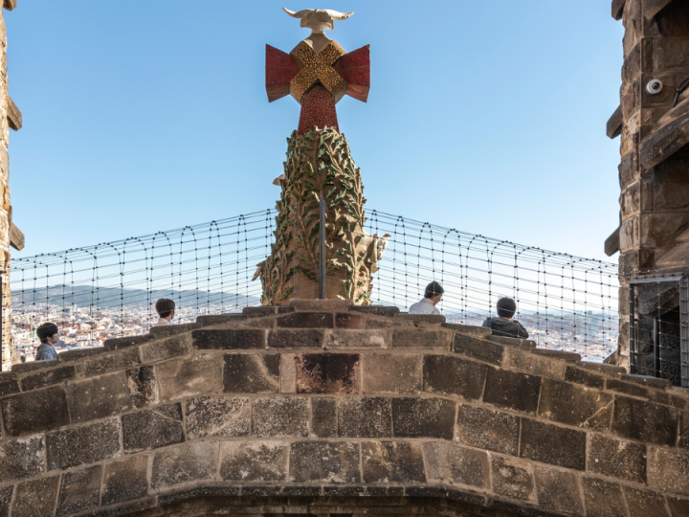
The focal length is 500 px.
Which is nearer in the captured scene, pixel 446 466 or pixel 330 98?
pixel 446 466

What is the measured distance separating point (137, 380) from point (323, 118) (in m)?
4.10

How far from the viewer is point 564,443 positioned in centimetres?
340

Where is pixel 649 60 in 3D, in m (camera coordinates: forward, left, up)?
(4.62, -2.70, 1.76)

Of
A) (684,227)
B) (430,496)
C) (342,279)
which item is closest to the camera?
(430,496)

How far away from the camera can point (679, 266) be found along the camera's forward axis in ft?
12.8

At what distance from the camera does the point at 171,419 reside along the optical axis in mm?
3280

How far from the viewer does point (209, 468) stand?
10.4 ft

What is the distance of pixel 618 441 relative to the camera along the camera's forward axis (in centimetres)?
340

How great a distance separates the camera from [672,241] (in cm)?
451

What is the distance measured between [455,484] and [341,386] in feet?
3.05

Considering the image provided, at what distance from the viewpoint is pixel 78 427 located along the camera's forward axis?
321 cm

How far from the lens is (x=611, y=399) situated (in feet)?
11.2

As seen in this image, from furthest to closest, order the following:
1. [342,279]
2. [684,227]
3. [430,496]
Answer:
[342,279], [684,227], [430,496]

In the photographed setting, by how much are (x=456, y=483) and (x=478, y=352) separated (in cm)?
84

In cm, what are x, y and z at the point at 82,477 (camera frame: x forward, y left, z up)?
(313, 168, -140)

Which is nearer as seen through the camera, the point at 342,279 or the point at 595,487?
the point at 595,487

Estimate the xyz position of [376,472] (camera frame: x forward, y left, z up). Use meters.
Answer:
(3.22, -0.20, -1.36)

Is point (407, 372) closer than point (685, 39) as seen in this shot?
Yes

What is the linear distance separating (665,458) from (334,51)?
551 centimetres

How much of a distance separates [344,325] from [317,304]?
0.78 ft

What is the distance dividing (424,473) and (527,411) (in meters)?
0.82

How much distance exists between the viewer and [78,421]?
3220mm
